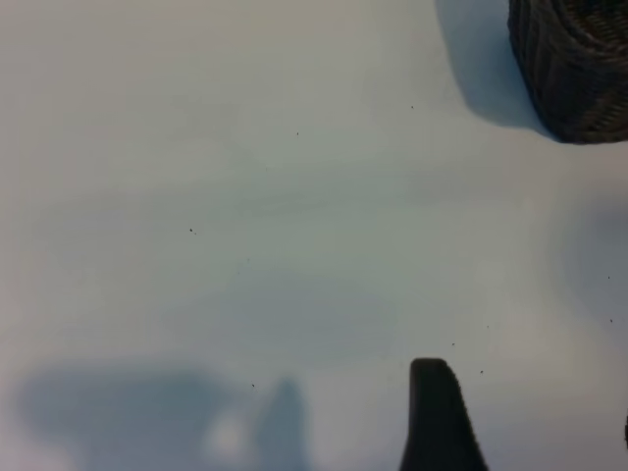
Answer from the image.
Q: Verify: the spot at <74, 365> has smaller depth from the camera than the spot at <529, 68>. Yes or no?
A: yes
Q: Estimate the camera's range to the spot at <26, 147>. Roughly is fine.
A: 27 centimetres
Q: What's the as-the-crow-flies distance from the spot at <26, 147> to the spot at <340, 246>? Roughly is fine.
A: 17 centimetres
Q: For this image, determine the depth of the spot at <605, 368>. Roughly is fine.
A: 23 centimetres
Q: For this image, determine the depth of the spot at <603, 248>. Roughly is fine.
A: 26 centimetres
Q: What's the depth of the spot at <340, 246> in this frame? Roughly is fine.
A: 25 centimetres
